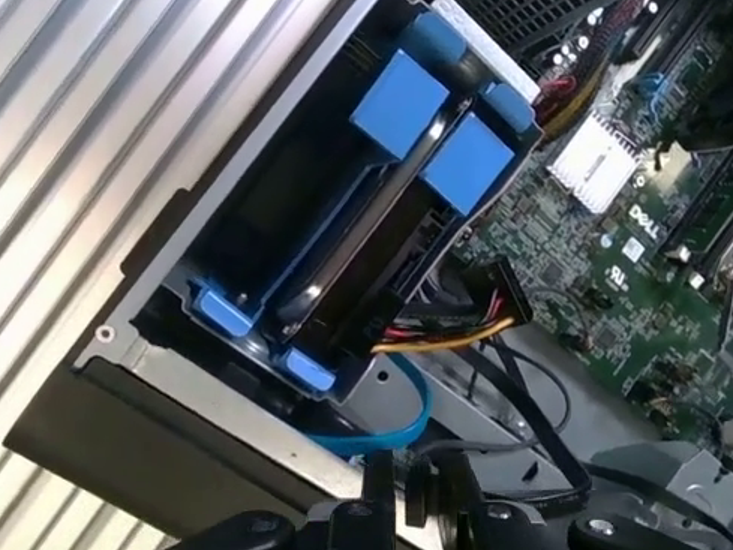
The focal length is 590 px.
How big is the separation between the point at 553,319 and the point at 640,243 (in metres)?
0.075

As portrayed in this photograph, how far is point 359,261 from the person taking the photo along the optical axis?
190 mm

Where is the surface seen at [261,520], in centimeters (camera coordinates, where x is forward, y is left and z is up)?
(10.4, 1.9, -4.4)

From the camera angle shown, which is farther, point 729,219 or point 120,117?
point 729,219

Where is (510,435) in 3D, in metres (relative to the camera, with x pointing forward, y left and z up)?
(0.268, -0.066, -0.074)

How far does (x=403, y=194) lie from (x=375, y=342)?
0.048 meters

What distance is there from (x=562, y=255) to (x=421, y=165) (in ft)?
0.645

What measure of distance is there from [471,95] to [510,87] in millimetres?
13

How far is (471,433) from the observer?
0.263 metres

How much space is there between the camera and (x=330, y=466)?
0.572ft

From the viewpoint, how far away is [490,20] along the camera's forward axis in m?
0.276

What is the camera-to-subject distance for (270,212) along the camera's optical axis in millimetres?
327

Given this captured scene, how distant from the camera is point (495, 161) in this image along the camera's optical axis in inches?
7.53

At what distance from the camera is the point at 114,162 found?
31.7 centimetres

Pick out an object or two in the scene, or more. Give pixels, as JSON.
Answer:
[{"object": "blue cable", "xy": [423, 396]}]

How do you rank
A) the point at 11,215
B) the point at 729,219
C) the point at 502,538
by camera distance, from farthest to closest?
1. the point at 729,219
2. the point at 11,215
3. the point at 502,538

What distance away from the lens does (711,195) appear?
1.200 feet
